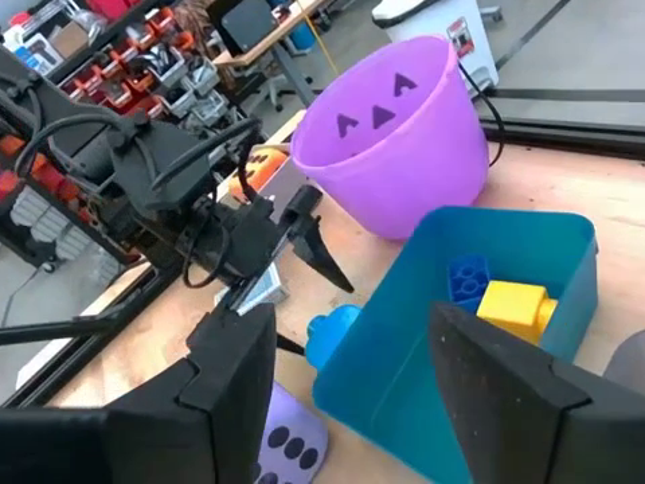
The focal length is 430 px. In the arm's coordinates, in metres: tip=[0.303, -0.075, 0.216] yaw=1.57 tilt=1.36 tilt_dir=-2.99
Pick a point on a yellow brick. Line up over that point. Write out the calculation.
Yellow brick: at (512, 308)
Going straight down, the gripper lands: below the image
Error right in the image ≈ 0.033 m
Error up in the image ≈ 0.133 m
Image right, in the arm's axes = (cos(yaw), sin(yaw)) = (cos(1.57), sin(1.57)) = (0.001, 1.000)
Image up, in the arm's axes = (-sin(yaw), cos(yaw)) = (-1.000, 0.001)
Move = error right × image right + error up × image up = 0.033 × (0.001, 1.000) + 0.133 × (-1.000, 0.001) = (-0.133, 0.033) m
Goal = tip + move = (0.303, -0.075) + (-0.133, 0.033) = (0.170, -0.042) m
Distance to move = √((-0.133)² + 0.033²) = 0.137 m
Lined up before moving (within 0.02 m)? 0.137 ≥ 0.02, so no
